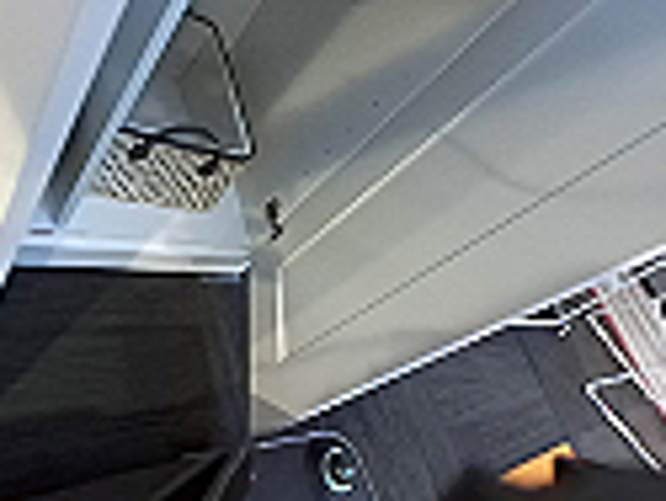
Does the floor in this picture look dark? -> Yes, the floor looks dark.
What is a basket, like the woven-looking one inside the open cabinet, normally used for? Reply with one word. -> Storage
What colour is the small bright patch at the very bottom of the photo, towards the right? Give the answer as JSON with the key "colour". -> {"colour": "orange"}
Tell me the distance from the viewpoint to the white wardrobe panel at (508, 199). I need it in meters. -> 0.581 m
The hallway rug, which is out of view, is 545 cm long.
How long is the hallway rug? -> 545 cm long
